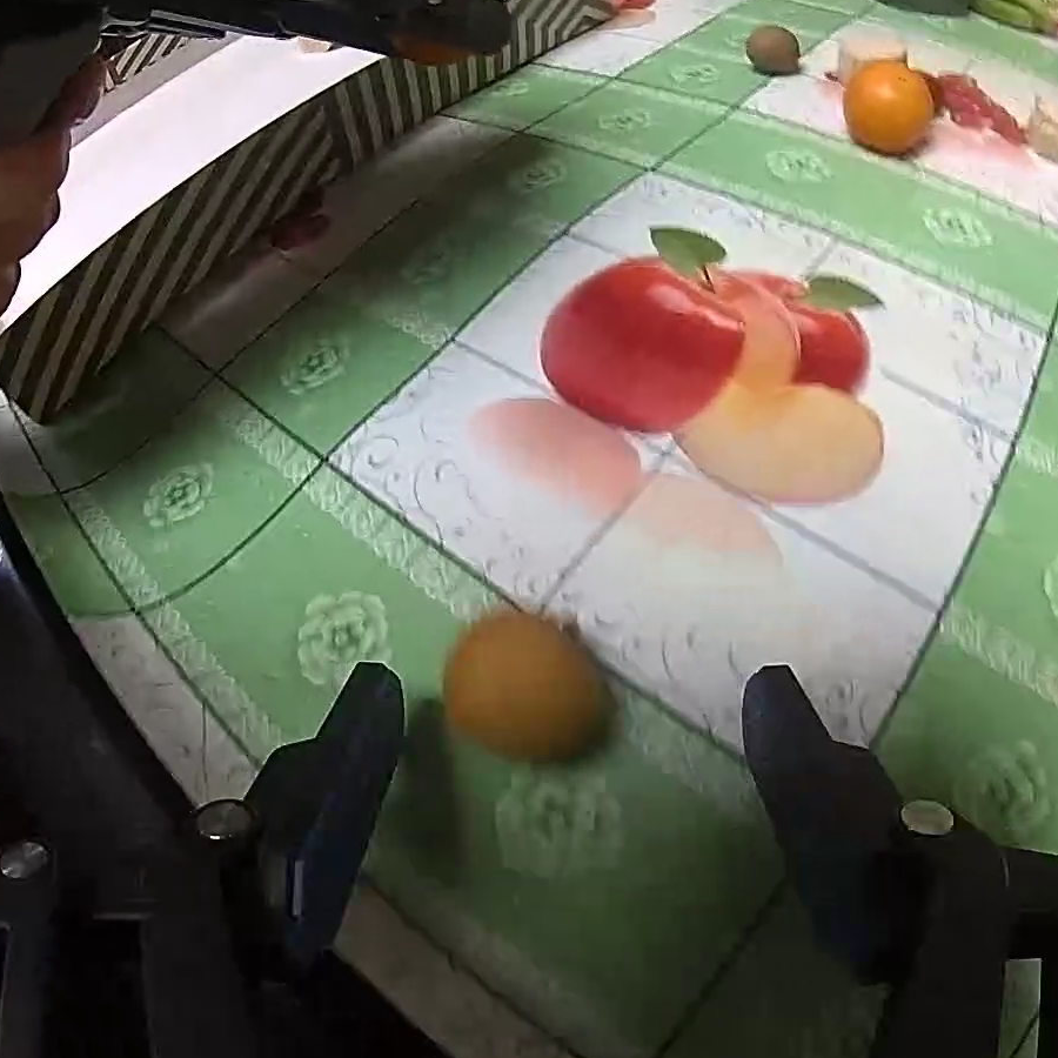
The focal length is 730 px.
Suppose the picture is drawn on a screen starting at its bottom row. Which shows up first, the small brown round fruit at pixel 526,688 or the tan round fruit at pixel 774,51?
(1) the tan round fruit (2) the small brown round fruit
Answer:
(2)
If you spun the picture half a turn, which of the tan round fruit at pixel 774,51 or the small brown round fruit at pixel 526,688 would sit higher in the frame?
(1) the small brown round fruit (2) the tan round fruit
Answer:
(1)
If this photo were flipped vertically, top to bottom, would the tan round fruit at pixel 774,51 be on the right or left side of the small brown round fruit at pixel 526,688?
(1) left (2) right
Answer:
(2)
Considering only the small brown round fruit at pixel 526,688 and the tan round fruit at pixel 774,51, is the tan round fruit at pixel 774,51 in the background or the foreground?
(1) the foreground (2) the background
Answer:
(2)
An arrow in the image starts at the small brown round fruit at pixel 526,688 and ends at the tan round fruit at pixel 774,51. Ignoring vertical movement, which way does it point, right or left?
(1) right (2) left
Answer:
(1)
